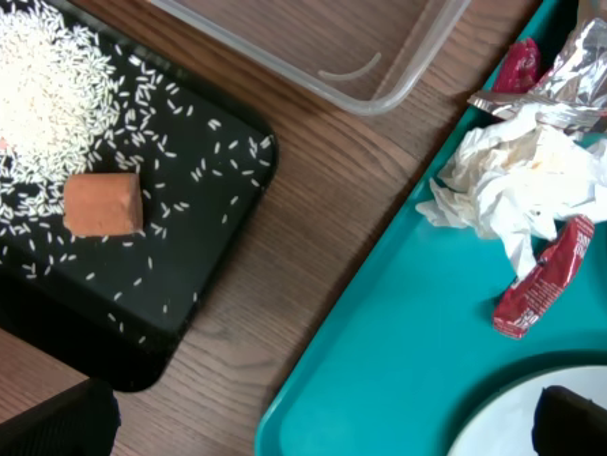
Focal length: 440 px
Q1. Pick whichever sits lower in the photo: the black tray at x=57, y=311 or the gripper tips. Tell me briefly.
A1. The gripper tips are lower in the photo.

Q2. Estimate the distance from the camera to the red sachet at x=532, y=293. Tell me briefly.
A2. Somewhere near 26.5 centimetres.

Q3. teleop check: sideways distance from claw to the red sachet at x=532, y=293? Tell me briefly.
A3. Estimate: 12.4 centimetres to the right.

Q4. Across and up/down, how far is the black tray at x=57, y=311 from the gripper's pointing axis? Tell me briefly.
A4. Move 18.0 centimetres to the left and 9.7 centimetres down.

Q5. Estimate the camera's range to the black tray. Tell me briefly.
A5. Its depth is about 29.5 centimetres.

